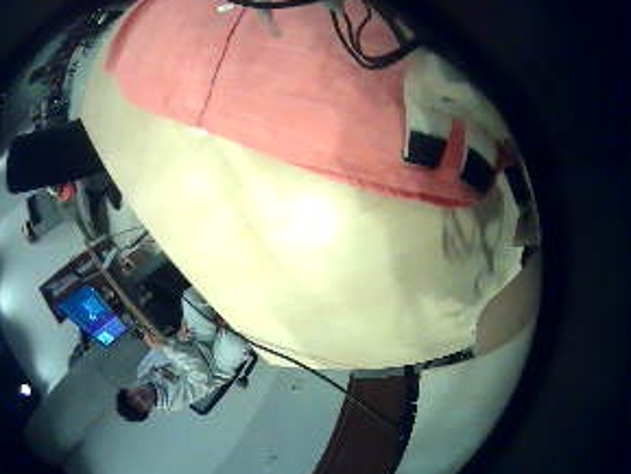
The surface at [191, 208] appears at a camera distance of 13.9 centimeters.
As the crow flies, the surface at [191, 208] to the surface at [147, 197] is 9.4 centimeters.
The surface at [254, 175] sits 11.7 centimeters from the camera.
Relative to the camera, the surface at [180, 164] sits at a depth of 11.8 centimeters.
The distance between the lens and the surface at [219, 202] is 13.1 centimeters.
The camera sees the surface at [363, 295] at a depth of 14.8 centimeters.
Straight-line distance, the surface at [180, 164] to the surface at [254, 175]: 8.4 centimeters.
